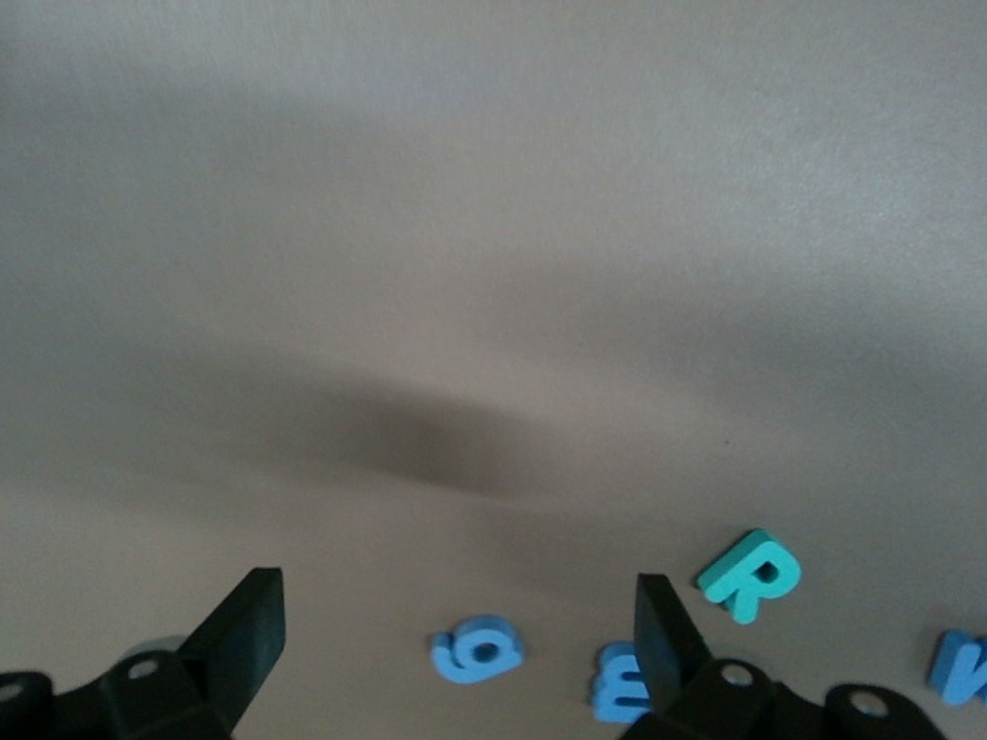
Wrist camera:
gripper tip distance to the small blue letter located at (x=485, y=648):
0.091 meters
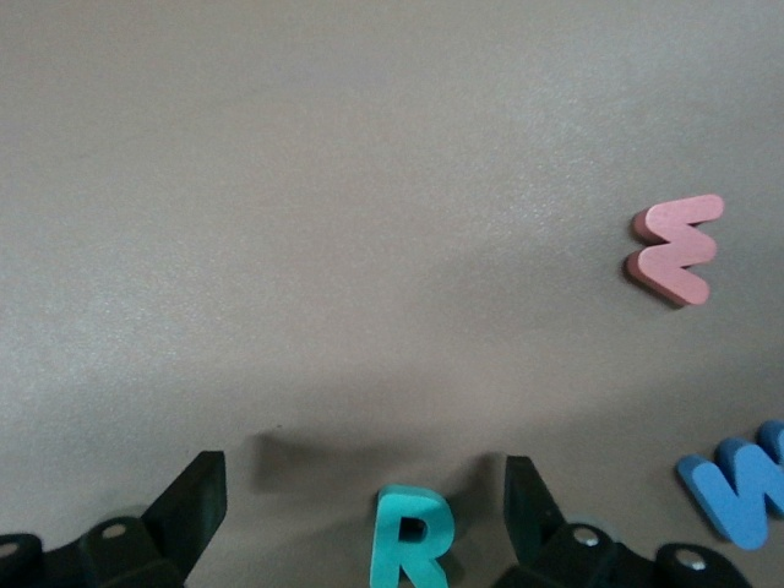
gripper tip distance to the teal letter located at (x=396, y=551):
0.025 meters
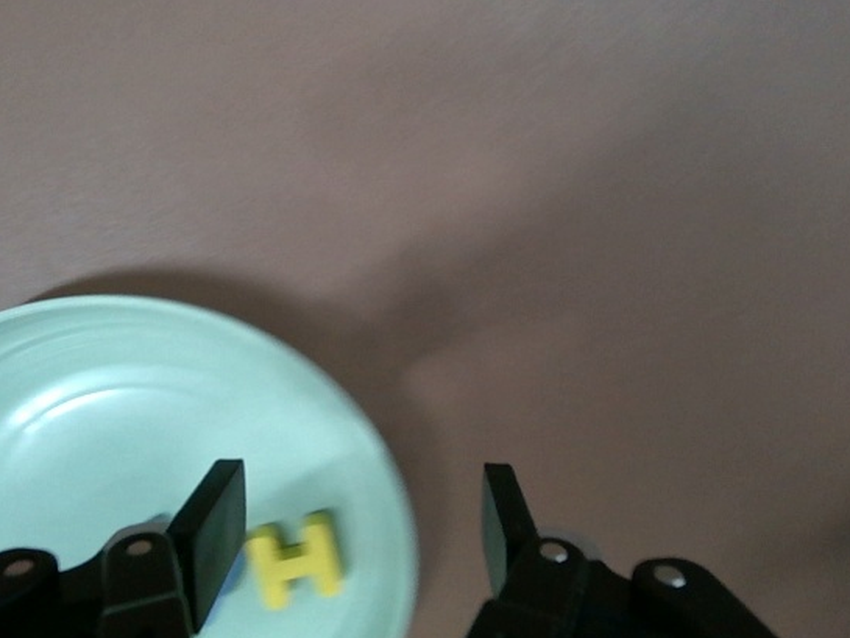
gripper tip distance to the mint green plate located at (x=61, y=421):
0.125 meters
